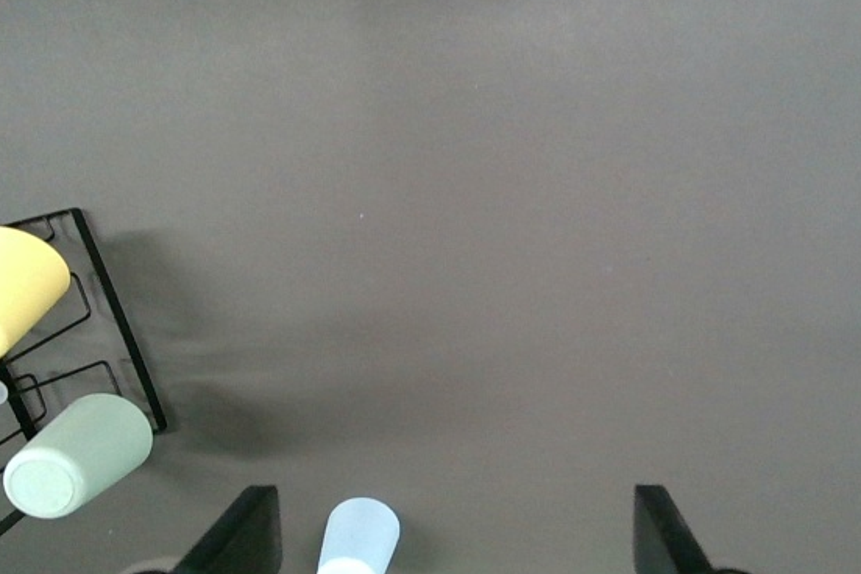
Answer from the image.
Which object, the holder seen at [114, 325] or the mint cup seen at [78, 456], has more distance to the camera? holder
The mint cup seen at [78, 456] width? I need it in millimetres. 66
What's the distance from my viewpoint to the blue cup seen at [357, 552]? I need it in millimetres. 550
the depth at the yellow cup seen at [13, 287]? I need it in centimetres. 42.9
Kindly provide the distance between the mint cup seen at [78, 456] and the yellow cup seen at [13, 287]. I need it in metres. 0.132
